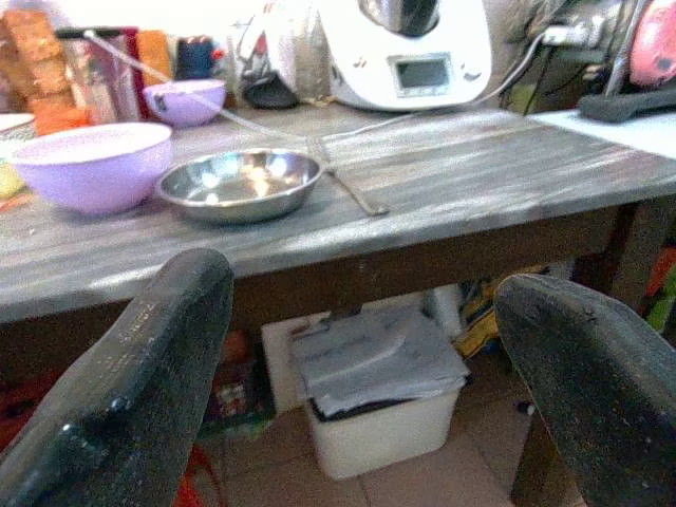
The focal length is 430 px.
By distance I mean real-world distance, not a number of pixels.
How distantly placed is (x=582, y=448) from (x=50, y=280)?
361 millimetres

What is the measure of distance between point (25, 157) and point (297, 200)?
10.40 inches

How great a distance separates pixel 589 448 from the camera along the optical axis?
0.07m

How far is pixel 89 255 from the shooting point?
353mm

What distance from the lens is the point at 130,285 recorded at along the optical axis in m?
0.32

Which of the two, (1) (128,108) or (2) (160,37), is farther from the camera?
(2) (160,37)

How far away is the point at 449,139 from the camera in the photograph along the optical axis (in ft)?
1.98

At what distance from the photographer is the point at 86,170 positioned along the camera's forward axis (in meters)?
0.37

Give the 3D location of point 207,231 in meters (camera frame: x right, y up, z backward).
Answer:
(-0.117, 0.018, -0.375)

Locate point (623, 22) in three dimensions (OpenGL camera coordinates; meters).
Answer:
(0.505, 0.411, -0.763)

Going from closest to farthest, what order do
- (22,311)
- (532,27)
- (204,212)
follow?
1. (22,311)
2. (204,212)
3. (532,27)

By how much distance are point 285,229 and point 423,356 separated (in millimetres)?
595

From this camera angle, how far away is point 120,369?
0.06m

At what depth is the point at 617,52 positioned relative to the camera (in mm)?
768

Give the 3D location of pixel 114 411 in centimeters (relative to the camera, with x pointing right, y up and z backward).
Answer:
(-2.9, -2.1, -5.5)

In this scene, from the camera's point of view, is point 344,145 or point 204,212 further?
point 344,145

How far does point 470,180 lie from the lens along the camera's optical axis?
0.46m

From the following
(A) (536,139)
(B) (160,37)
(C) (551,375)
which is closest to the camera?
(C) (551,375)

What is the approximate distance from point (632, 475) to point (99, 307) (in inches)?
13.40

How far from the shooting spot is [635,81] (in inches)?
29.78

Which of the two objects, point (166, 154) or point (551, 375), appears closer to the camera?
point (551, 375)

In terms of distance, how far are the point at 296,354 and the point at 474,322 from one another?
41.2cm

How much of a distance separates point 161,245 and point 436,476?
823 mm
